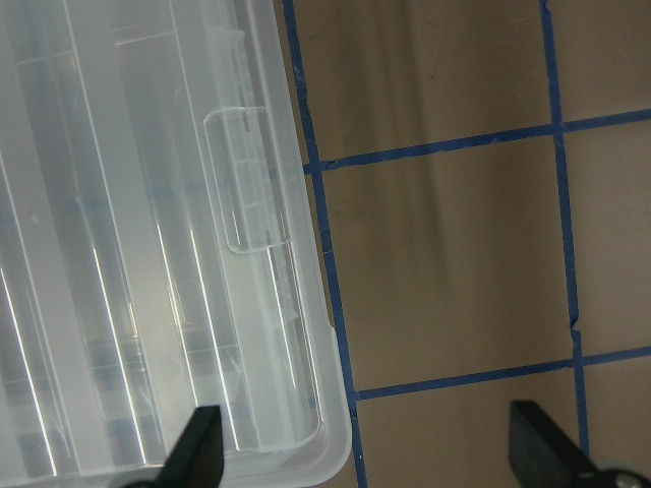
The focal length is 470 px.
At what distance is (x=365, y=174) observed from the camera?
461 millimetres

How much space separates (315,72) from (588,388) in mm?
423

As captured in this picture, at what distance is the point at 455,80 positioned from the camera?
17.66 inches

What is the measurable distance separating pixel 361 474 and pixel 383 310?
0.18 m

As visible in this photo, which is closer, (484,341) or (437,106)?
(437,106)

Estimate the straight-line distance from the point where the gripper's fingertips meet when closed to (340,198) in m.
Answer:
0.32

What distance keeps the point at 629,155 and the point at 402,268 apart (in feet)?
0.81

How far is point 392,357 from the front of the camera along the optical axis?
19.12 inches

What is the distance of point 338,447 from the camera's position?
0.28m

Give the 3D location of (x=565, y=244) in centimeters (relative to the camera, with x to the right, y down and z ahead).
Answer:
(23.6, 0.0, 47.0)

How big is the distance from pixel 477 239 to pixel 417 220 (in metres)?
0.06

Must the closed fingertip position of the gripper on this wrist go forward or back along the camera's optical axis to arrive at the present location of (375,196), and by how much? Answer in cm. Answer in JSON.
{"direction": "forward", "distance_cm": 30.3}

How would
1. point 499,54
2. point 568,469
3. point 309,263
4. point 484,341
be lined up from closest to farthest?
1. point 568,469
2. point 309,263
3. point 499,54
4. point 484,341

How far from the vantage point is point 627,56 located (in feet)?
1.46

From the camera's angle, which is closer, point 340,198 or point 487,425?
point 340,198

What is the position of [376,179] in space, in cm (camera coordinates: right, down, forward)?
(4.8, -6.3, 46.1)

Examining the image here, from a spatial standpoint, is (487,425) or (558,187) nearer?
(558,187)

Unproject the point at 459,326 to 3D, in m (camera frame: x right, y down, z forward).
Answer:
(0.134, 0.084, 0.481)

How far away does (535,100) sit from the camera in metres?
0.45

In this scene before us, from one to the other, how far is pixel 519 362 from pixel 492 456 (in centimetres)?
10.7

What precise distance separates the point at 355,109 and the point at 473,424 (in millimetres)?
345

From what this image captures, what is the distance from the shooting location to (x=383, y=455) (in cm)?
50.1

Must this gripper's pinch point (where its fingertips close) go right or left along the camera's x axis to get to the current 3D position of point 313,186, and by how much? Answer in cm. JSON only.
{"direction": "left", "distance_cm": 2.5}

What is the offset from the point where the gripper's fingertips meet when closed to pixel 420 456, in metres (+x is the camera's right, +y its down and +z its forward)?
(0.087, 0.168, 0.341)

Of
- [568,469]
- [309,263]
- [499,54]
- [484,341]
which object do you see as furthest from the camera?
[484,341]

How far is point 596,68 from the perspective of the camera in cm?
44.7

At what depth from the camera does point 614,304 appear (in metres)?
0.48
